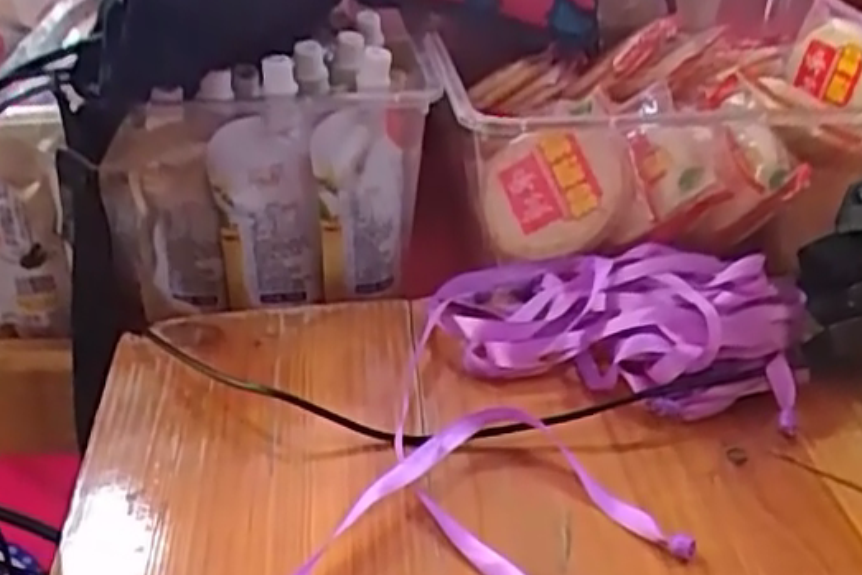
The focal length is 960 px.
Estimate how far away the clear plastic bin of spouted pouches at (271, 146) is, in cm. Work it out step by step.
Endpoints: (101, 165), (419, 165)
Physical span: about 19.0 cm
Apparent span = 419 - 101 = 318 px
Depth = focal length * physical span / apparent span = 960 * 19.0 / 318 = 57.4 cm
